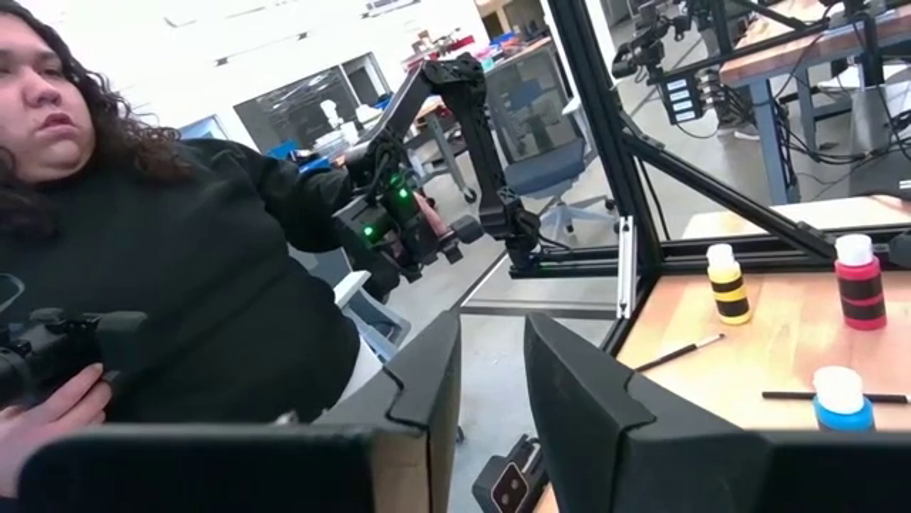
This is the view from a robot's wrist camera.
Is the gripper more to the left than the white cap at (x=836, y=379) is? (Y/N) Y
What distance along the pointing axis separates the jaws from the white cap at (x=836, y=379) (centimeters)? about 18.7 cm
